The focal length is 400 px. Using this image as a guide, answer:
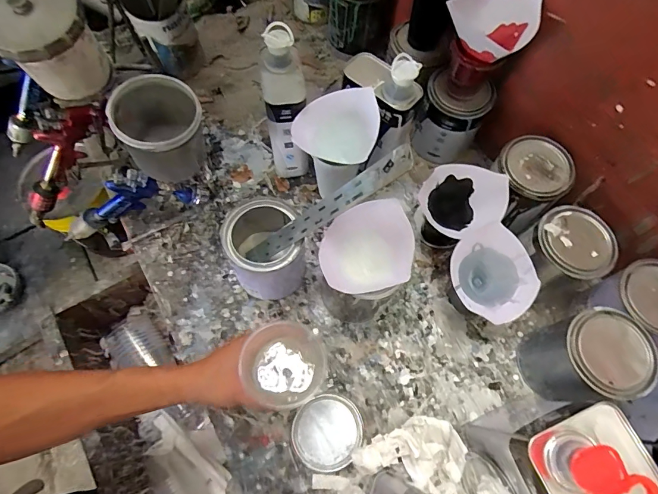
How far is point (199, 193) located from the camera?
61.6cm

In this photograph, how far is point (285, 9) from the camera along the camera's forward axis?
81.1 cm

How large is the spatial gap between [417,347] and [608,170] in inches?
14.35

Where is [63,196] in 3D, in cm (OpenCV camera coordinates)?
(-74.6, -14.3, 111.3)

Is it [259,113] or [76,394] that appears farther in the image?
[259,113]

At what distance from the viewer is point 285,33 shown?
1.683ft

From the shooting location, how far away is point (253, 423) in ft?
1.775

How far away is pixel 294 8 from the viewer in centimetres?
80.6

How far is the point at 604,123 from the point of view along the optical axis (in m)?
0.518

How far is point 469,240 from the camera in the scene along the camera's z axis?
54.2 cm

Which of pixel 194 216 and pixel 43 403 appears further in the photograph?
pixel 194 216

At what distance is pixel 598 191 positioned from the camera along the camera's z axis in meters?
0.578

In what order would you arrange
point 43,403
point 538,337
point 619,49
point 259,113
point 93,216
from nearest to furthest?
1. point 43,403
2. point 619,49
3. point 538,337
4. point 93,216
5. point 259,113

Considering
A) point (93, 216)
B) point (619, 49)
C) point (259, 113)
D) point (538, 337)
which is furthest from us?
point (259, 113)

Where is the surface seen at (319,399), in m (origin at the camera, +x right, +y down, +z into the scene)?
(-0.014, 0.210, 0.546)

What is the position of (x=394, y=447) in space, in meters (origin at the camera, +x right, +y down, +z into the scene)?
(0.085, 0.262, 0.516)

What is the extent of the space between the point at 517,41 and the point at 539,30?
3.2 centimetres

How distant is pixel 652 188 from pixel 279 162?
525mm

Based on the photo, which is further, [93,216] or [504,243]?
[93,216]

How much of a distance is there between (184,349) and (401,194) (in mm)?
434

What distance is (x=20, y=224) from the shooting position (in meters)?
1.450

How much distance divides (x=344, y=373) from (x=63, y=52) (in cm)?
51.1

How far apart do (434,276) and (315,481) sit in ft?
1.121
